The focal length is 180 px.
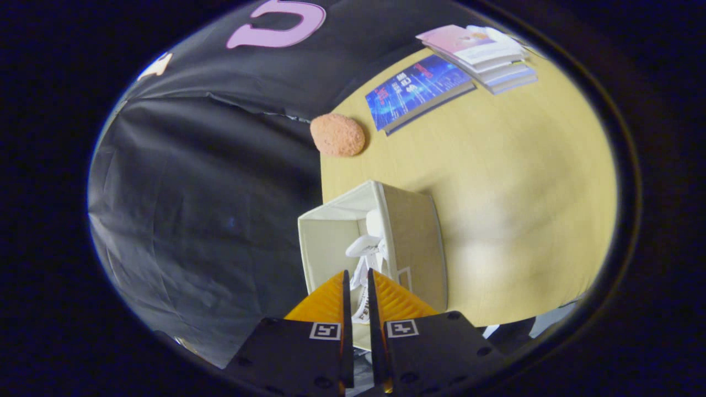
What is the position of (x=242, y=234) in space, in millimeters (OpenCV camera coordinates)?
(-403, 114, 541)

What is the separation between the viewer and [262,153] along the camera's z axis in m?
0.607

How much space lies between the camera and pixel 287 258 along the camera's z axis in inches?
24.63

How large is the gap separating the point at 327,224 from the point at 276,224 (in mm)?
328

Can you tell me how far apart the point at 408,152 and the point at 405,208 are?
0.204m

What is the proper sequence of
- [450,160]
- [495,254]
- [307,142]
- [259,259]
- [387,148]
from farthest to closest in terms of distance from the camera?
[307,142] > [259,259] > [387,148] > [450,160] > [495,254]

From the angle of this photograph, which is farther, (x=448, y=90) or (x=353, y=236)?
(x=353, y=236)

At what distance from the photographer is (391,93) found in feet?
1.210

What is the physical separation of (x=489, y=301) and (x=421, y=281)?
179 millimetres

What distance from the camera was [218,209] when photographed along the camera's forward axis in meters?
0.494

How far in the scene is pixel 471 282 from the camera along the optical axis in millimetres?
260

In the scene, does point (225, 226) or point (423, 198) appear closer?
point (423, 198)

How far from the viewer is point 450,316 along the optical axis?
64 millimetres

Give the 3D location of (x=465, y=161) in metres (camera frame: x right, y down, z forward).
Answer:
(0.204, -0.096, 0.287)

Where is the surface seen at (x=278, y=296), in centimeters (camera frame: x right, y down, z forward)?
(-29.8, 39.9, 56.2)

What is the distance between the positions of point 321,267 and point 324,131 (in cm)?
39.8

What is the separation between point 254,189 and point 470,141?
2.209 ft

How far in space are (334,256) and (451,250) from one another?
0.810ft

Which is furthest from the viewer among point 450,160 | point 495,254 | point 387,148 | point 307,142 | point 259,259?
point 307,142

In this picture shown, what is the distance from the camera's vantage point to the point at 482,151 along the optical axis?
258 mm

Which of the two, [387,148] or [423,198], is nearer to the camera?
[423,198]

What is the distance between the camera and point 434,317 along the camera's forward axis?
0.066 metres

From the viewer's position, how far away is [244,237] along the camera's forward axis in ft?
1.780
